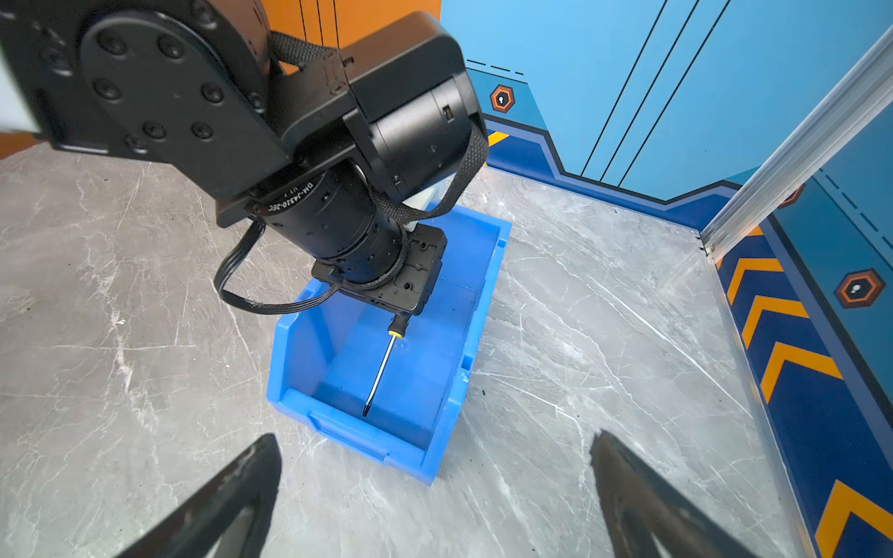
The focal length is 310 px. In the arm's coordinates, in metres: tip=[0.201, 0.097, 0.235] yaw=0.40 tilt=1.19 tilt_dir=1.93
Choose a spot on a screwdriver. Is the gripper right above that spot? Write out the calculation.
Screwdriver: at (401, 330)
Going straight down, the gripper lands at: (408, 521)
Error right in the picture ≈ -0.015 m
Error up in the picture ≈ 0.115 m
Picture right, in the arm's axes = (cos(yaw), sin(yaw)) = (cos(0.40), sin(0.40)) = (0.921, 0.389)
Picture up, in the arm's axes = (-sin(yaw), cos(yaw)) = (-0.389, 0.921)
Move = error right × picture right + error up × picture up = -0.015 × (0.921, 0.389) + 0.115 × (-0.389, 0.921) = (-0.059, 0.100) m
Goal = tip + move = (0.201, 0.097) + (-0.059, 0.100) = (0.142, 0.197) m
Length of the move = √((-0.059)² + 0.100²) = 0.116 m
Lined up (within 0.02 m)? 0.116 ≥ 0.02, so no
